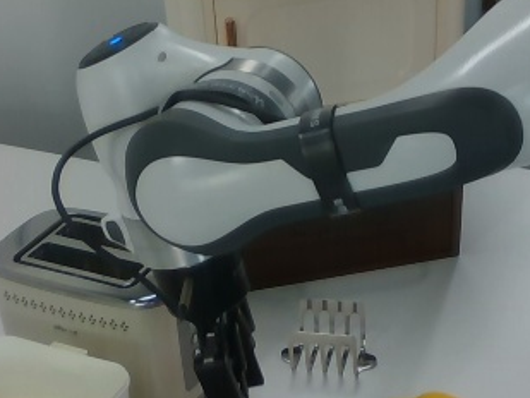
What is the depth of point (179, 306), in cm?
84.8
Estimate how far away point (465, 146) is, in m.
0.604
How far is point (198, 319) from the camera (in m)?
0.848
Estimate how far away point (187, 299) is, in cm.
84.0
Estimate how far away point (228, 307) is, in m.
0.847
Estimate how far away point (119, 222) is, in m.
0.844
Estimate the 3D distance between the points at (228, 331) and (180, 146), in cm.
25.4
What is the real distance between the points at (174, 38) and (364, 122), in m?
0.201
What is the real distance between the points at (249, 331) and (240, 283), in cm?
8.1
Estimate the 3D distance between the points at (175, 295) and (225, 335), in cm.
5.5
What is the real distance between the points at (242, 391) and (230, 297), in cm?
8.7
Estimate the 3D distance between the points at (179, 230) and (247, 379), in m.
0.314
